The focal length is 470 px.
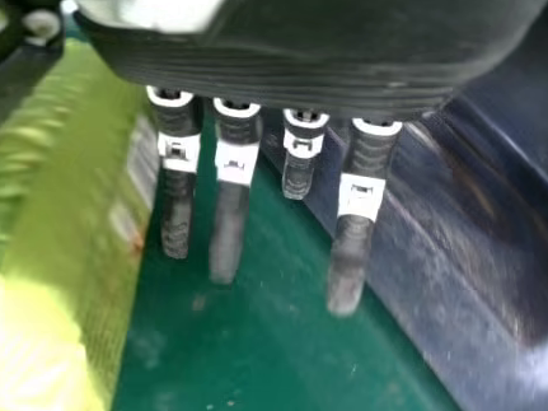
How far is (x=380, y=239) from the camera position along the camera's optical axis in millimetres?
209

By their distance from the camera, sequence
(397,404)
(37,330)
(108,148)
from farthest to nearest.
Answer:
(397,404) → (108,148) → (37,330)

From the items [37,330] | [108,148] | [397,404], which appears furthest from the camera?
[397,404]

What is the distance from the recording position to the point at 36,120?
9.7 centimetres

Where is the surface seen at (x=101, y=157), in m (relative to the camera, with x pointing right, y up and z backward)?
(-0.041, 0.011, -0.105)

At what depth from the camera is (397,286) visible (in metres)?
0.204

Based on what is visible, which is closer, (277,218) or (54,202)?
(54,202)

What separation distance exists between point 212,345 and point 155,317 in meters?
0.021

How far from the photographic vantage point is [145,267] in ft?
0.523

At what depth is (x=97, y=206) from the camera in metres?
0.095

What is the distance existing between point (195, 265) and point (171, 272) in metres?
0.012

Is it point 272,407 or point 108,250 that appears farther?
point 272,407

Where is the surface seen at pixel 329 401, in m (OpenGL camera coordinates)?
(0.020, -0.071, -0.159)

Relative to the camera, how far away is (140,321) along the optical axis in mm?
142

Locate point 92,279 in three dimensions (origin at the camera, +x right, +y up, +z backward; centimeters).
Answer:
(-3.4, -1.4, -8.2)

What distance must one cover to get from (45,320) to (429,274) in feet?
0.533

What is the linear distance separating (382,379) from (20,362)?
0.491ft

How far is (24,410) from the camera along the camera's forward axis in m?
0.069

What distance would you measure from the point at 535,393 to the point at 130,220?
16.2cm

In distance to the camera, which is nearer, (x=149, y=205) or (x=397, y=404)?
(x=149, y=205)

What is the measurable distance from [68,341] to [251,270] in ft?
0.396

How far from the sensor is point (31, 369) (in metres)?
0.068

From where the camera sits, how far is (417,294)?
0.646ft
